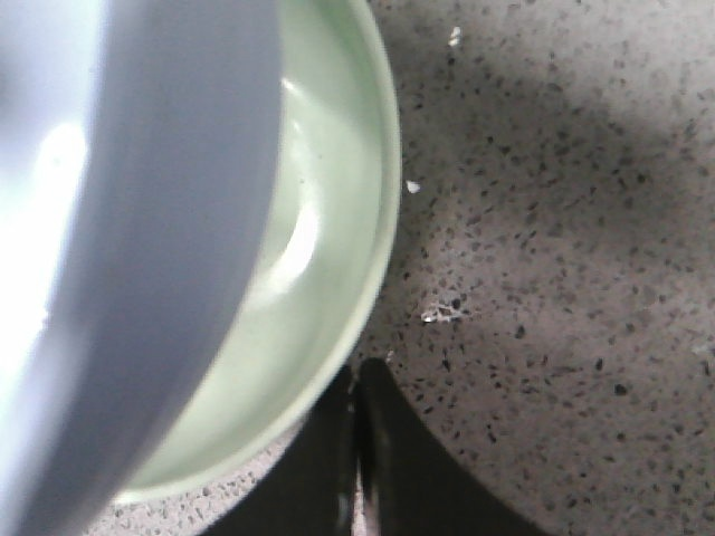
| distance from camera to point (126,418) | 5 inches |
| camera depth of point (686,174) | 5 inches |
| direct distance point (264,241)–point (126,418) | 2 inches |
